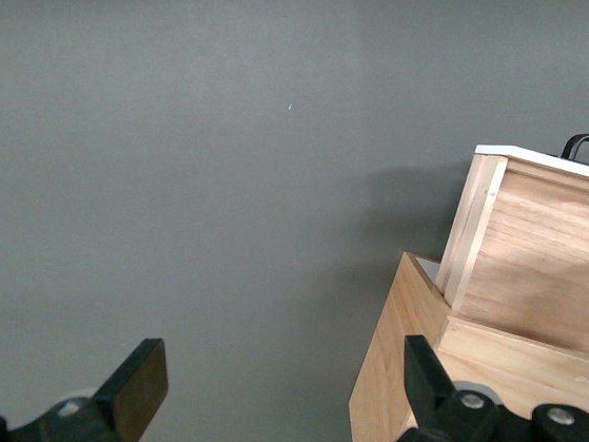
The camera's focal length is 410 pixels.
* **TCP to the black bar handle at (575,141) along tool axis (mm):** 246
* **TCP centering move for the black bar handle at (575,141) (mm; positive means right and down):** (269, -107)
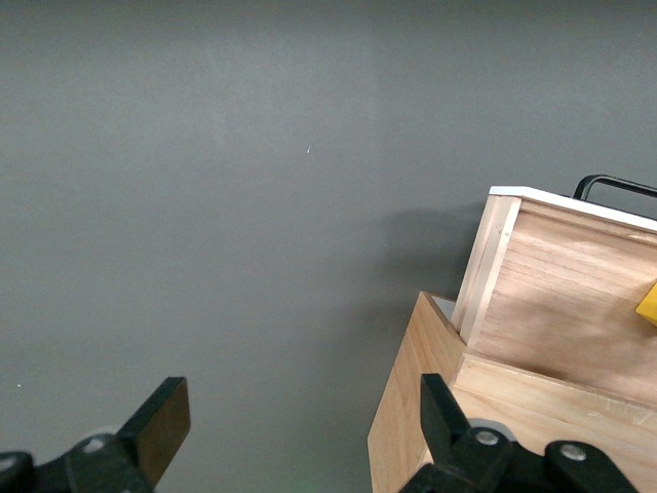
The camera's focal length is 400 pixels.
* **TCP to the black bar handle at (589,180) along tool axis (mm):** 244
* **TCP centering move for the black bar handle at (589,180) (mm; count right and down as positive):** (269, -112)
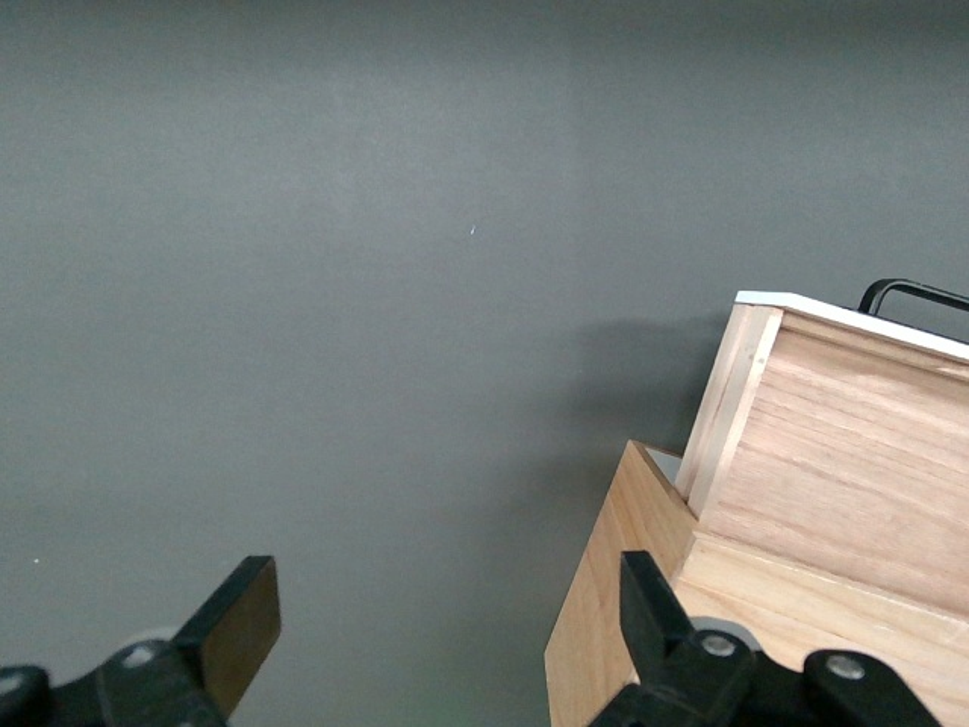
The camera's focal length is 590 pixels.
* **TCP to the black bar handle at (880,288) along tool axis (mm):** 249
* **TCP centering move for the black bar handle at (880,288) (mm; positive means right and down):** (281, -97)
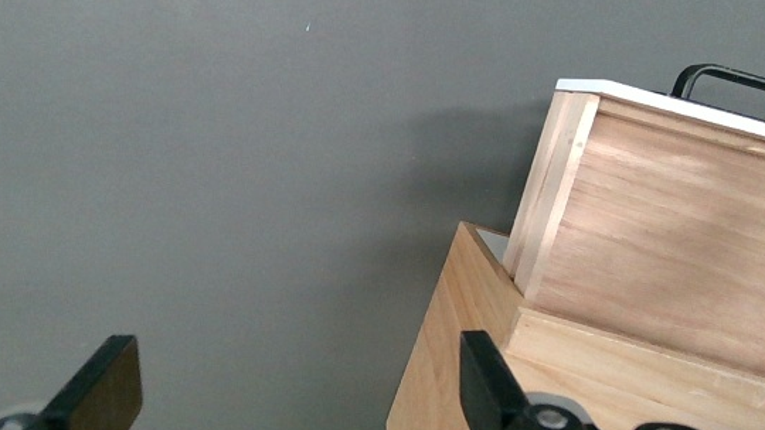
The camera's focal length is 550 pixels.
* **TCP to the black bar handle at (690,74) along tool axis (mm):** 248
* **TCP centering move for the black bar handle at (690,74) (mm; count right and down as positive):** (271, -106)
